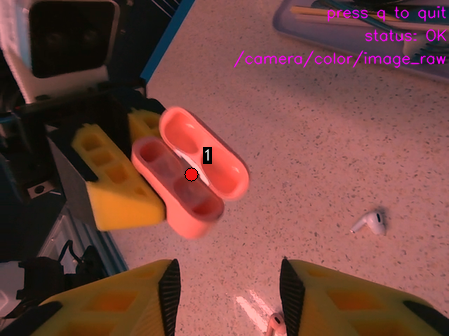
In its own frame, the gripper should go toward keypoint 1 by 0.8 in to the left and 0.3 in up.
